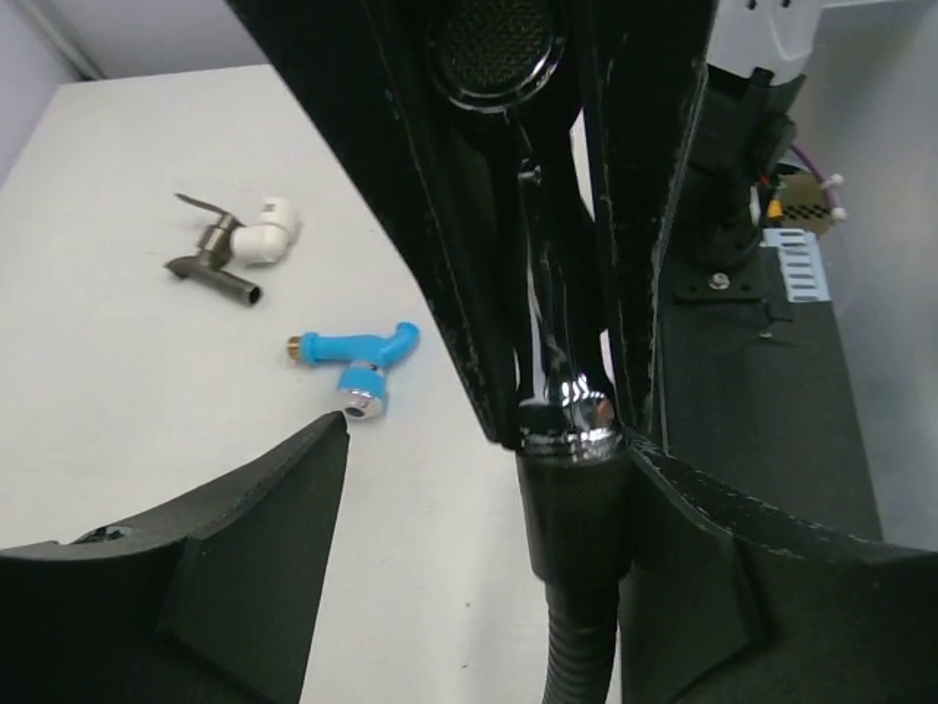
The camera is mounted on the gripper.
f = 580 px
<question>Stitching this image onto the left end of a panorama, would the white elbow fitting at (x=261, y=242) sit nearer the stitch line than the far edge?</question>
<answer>No</answer>
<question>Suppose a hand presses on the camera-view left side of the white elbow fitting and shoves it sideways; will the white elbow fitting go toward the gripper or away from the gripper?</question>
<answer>Toward the gripper</answer>
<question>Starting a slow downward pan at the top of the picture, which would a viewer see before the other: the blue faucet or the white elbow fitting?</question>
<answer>The white elbow fitting</answer>
